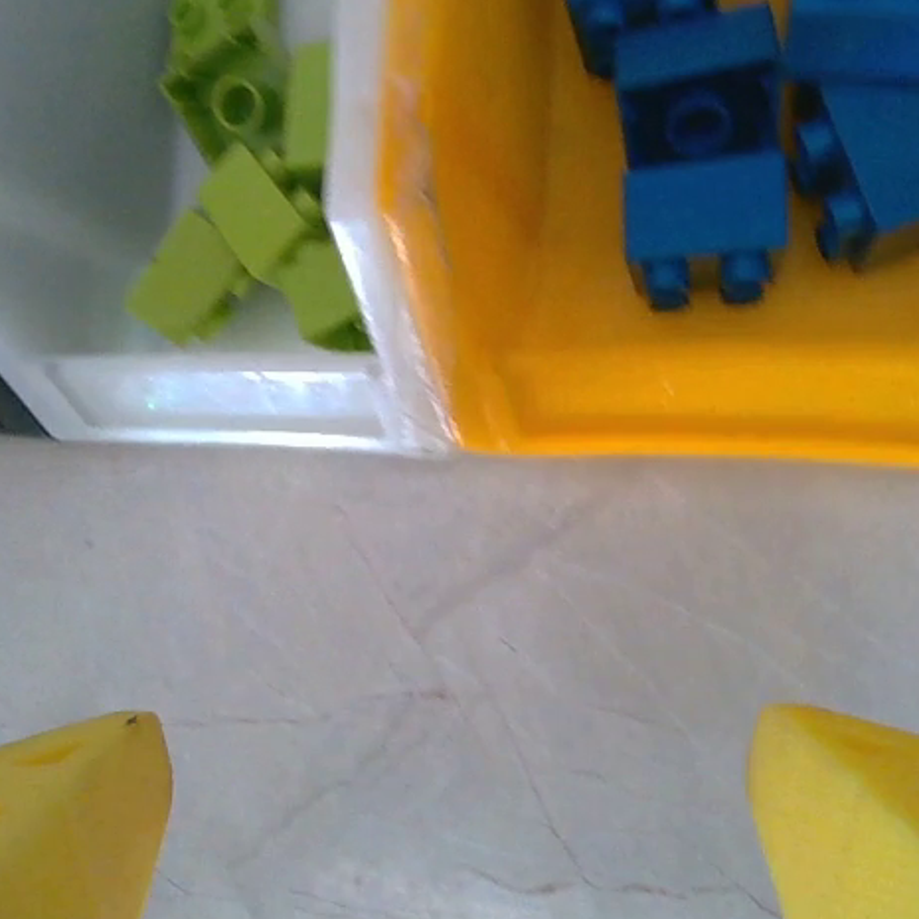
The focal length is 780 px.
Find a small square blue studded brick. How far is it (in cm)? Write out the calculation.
Location: (696, 80)
Endpoints: (618, 99), (776, 74)
Span in the image = √((776 - 618)² + (99 - 74)²) = 160 px
Actual span ≈ 3.1 cm
Distance from the camera = focal length · actual span / span in the image = 780 · 3.1 / 160 = 15.1 cm
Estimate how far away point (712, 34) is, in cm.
15.6
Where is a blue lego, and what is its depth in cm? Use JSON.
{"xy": [858, 30], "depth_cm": 13.4}
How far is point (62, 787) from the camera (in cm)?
7.1
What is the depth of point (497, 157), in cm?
16.1
